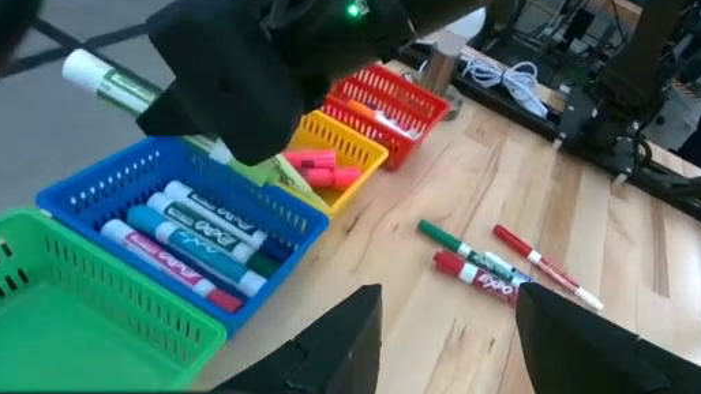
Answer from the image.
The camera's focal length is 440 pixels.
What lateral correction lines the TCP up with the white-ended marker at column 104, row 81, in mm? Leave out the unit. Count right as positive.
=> -175
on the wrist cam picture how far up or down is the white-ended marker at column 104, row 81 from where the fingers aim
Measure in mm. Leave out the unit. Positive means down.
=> -50
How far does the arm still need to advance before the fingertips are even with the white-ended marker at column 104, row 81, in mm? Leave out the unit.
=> 148
